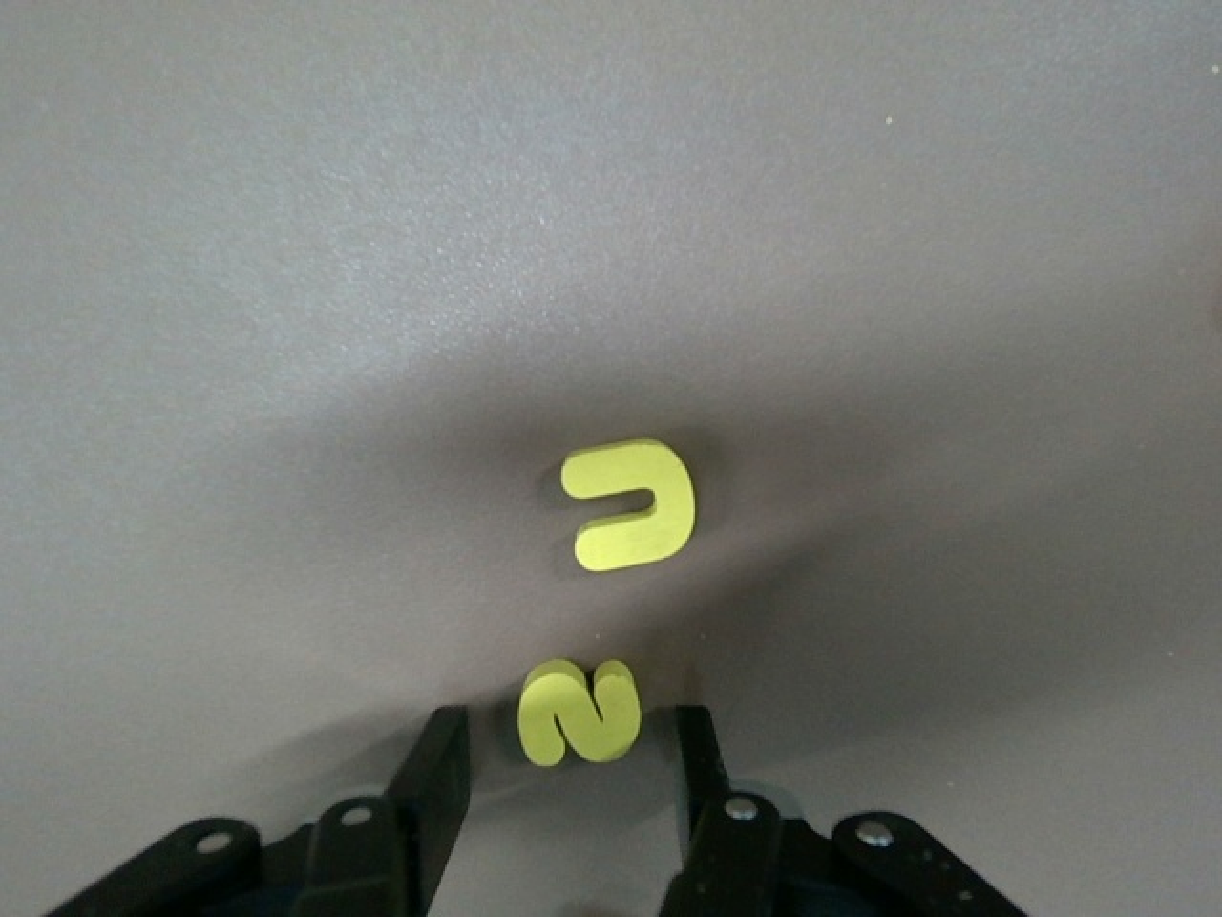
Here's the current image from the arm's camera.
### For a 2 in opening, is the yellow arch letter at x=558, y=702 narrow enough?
yes

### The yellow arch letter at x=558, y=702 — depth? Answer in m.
0.148 m

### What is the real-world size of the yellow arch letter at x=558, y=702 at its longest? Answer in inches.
1.0 in

